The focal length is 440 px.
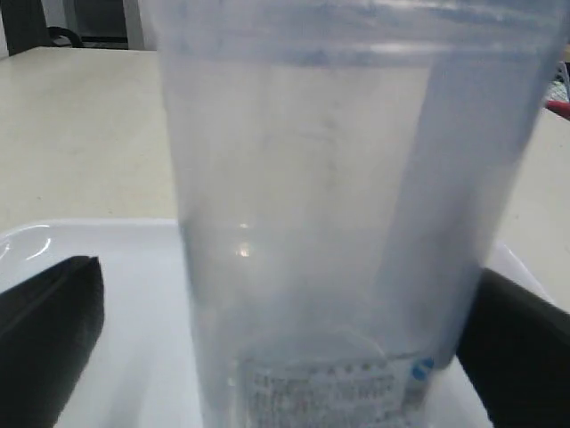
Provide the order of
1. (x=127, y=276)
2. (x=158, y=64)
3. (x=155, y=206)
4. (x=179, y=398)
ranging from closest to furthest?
(x=179, y=398), (x=127, y=276), (x=155, y=206), (x=158, y=64)

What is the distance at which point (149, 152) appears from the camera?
0.34 meters

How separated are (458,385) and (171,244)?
0.14 metres

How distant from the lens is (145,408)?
0.15m

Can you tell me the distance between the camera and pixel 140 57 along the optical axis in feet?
2.16

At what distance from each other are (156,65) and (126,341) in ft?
1.69

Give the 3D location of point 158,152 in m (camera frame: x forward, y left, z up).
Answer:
(0.342, 0.097, 0.033)

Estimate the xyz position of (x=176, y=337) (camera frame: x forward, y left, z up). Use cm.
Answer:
(17.4, 4.2, -5.7)

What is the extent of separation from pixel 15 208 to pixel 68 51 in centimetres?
51.6

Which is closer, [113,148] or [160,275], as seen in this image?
[160,275]

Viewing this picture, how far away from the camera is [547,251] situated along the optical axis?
233 millimetres

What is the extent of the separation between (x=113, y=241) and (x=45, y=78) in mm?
405

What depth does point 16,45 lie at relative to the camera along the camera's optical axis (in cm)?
66.6

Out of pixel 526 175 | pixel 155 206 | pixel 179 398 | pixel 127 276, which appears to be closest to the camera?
pixel 179 398

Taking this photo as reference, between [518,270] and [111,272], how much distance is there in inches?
7.57

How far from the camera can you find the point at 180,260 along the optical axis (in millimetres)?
216

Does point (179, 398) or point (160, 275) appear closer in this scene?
point (179, 398)

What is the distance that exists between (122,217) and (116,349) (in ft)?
0.34

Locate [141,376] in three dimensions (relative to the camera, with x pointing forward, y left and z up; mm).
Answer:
(158, 51, -65)

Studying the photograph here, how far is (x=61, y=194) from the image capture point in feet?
0.91

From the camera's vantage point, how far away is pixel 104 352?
0.549 feet

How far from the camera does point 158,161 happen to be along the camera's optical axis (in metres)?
0.33

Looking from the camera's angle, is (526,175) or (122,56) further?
(122,56)
